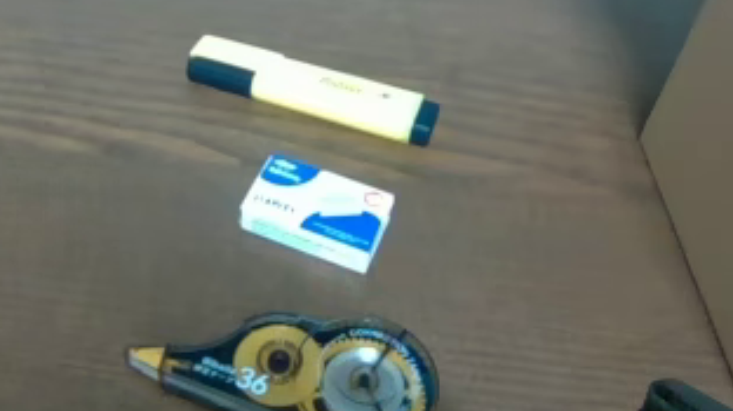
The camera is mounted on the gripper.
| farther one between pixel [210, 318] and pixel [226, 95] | Pixel [226, 95]. |
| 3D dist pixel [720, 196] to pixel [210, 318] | 19.3 cm. |
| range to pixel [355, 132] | 34.4 cm. |
